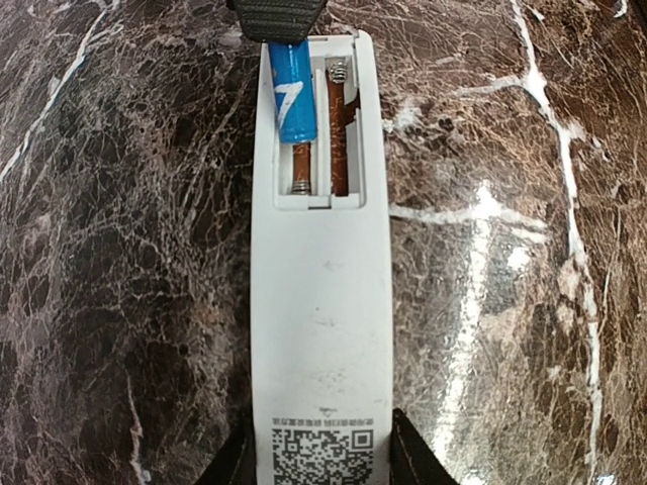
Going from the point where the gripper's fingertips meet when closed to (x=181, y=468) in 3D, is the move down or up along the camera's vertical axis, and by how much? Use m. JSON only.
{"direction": "down", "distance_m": 0.021}

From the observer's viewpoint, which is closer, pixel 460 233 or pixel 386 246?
pixel 386 246

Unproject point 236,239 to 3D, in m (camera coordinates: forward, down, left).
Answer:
(0.108, -0.001, 0.025)

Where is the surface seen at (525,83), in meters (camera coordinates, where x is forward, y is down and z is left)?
(0.119, -0.069, -0.090)

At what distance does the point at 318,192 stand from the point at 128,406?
0.311ft

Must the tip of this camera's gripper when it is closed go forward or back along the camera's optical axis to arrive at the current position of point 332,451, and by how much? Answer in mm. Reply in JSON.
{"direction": "back", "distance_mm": 17}

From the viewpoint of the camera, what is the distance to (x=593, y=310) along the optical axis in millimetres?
100

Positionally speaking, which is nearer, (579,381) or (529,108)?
(579,381)

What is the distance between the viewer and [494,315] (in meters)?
0.101

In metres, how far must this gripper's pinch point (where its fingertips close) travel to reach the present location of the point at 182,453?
0.049

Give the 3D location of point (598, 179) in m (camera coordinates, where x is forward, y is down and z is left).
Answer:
(0.110, -0.027, -0.119)

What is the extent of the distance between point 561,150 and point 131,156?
0.556 feet

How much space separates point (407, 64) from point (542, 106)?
61mm

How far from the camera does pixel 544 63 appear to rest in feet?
0.400

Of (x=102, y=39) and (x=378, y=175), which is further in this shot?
(x=102, y=39)

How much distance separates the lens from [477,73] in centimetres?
12.0

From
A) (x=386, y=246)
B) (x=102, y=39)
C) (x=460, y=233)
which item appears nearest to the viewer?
(x=386, y=246)

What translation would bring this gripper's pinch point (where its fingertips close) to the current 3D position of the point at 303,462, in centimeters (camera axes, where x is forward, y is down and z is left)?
(-1.7, 0.1, 0.5)

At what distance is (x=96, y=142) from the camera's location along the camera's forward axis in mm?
118

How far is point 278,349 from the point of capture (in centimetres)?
8.1

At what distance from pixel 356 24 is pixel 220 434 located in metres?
0.163

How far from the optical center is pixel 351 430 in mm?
76

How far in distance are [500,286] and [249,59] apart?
0.412 feet

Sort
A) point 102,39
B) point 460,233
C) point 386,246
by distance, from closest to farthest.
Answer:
point 386,246 → point 460,233 → point 102,39

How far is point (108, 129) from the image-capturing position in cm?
11.9

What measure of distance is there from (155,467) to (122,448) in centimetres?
1.4

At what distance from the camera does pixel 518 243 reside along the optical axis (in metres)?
0.106
